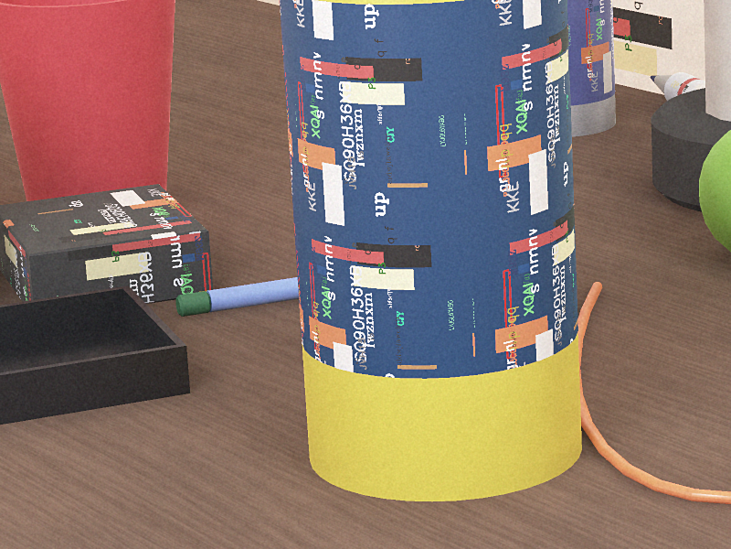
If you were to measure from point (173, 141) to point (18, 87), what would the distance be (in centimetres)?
18.4

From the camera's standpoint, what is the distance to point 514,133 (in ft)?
2.604

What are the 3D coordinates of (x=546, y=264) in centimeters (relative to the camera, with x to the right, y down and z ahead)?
(5.5, -0.3, 81.4)

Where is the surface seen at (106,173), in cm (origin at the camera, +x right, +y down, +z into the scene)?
(-10.9, -4.2, 111.7)

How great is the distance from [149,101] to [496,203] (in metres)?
0.350

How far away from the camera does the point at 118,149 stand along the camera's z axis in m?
1.115

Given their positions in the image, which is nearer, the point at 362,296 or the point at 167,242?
the point at 362,296

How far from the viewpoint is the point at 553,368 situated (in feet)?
2.705

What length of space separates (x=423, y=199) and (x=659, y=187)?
0.360 metres

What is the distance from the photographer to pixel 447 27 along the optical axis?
77.7 cm

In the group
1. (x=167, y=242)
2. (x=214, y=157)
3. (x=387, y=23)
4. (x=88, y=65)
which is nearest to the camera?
(x=387, y=23)

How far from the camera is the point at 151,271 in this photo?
103.0 centimetres

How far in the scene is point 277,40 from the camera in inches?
59.15

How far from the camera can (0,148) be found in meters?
1.292

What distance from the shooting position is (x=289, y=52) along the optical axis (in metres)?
0.809

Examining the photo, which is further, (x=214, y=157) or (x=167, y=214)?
(x=214, y=157)

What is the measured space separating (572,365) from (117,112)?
334 millimetres

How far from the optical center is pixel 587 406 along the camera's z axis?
88.6 cm

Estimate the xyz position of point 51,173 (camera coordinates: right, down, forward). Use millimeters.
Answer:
(-132, -42, 1120)

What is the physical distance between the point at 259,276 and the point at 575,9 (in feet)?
0.836

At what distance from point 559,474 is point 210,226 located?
0.337m

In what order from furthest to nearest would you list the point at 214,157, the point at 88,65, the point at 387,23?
the point at 214,157
the point at 88,65
the point at 387,23

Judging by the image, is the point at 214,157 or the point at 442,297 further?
the point at 214,157
